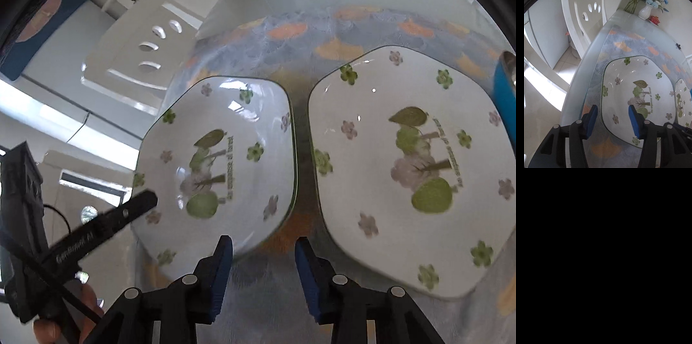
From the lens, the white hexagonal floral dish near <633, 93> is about 0.160 m away.
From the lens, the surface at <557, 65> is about 0.927 m away.
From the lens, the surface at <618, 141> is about 0.119 m away.
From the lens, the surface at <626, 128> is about 0.123 m away.
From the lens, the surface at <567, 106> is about 0.127 m away.
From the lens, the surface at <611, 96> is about 0.137 m away.
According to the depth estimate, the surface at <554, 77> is 0.174 m from the camera.
